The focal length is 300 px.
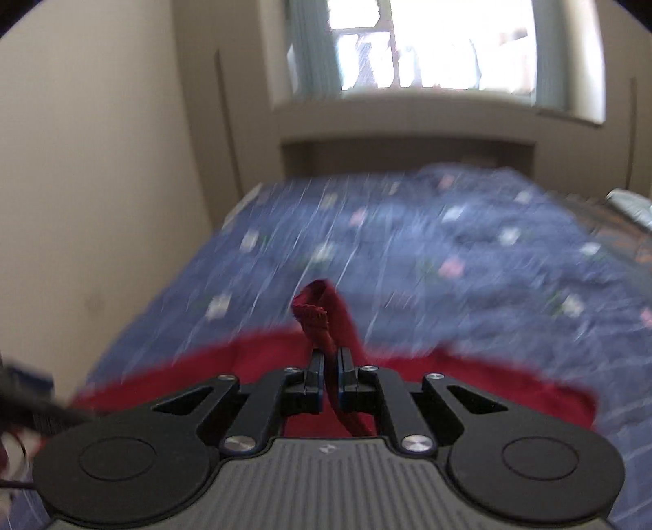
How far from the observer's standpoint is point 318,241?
0.66m

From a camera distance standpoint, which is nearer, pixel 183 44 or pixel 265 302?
pixel 265 302

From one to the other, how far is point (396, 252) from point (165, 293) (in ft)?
1.53

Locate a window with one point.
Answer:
[428, 45]

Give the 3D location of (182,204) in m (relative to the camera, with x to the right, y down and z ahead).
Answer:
(-0.826, -0.447, 1.517)

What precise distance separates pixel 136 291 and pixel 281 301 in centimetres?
112.4

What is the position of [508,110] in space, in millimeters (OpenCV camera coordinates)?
(865, -838, 1102)

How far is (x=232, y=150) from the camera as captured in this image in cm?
155.7

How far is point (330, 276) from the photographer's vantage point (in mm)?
526

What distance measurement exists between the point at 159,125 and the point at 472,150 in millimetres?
1685

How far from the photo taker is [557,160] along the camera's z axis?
1.14 meters

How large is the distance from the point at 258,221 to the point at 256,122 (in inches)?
38.31

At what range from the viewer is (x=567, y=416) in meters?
0.22

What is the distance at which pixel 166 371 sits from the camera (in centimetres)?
33.9

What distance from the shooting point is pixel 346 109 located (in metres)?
1.32

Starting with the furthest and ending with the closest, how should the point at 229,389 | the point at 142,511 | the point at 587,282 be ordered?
the point at 587,282
the point at 229,389
the point at 142,511

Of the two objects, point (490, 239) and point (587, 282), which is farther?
point (490, 239)

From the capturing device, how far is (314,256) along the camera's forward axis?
59.6 centimetres
